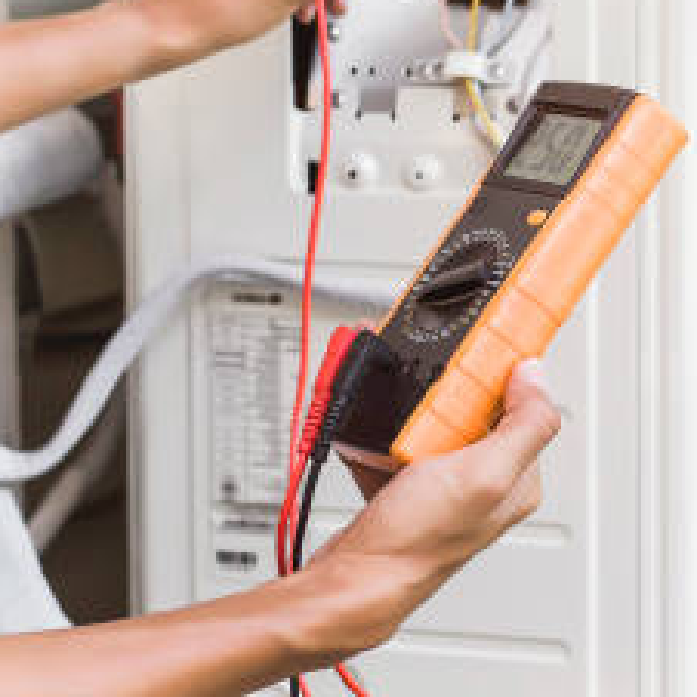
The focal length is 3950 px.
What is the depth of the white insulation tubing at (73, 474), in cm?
193.5
